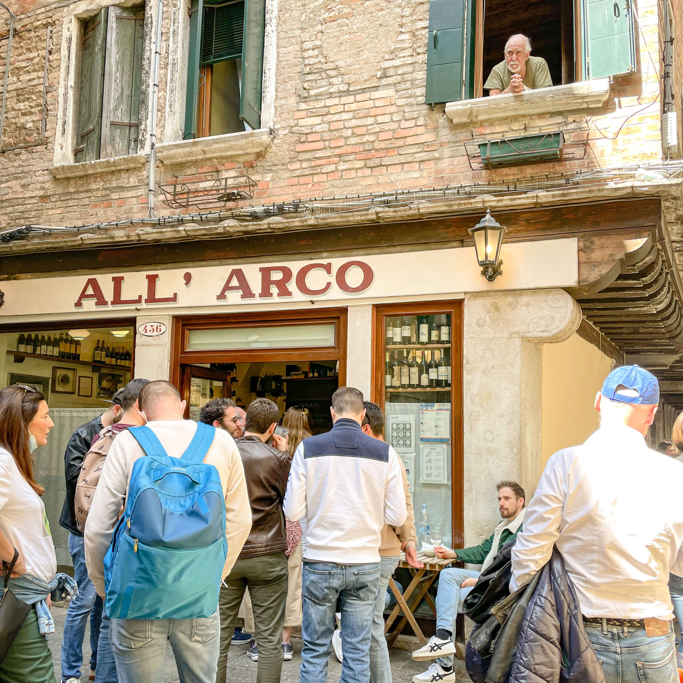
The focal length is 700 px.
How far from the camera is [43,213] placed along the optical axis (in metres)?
8.57

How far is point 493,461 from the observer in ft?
20.1

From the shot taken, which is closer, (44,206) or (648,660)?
(648,660)

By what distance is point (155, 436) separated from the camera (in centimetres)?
323

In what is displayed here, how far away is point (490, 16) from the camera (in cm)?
834

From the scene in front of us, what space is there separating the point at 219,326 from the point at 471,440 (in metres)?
3.01

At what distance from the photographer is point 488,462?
20.2ft

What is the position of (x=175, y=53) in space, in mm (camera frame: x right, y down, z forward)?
(-1916, -3325, 8109)

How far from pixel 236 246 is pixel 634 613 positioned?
5.51 m

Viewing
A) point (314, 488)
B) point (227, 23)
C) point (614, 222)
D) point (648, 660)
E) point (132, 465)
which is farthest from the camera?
point (227, 23)

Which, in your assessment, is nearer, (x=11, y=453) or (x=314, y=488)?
(x=11, y=453)

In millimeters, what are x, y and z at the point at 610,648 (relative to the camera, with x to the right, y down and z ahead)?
(1024, 1167, 2672)

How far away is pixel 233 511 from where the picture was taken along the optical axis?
3.63 meters

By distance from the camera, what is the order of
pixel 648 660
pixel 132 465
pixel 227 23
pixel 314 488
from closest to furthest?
pixel 648 660 < pixel 132 465 < pixel 314 488 < pixel 227 23

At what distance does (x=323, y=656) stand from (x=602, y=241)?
4005 mm

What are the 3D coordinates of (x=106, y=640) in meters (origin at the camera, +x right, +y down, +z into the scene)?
(-1.43, 1.82, 4.28)

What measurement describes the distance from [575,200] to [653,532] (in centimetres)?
374

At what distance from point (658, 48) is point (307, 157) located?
11.2 feet

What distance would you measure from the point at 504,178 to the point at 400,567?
3684 millimetres

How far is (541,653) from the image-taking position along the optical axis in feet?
8.91

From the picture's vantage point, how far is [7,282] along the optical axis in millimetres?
8438

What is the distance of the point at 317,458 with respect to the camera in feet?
13.8
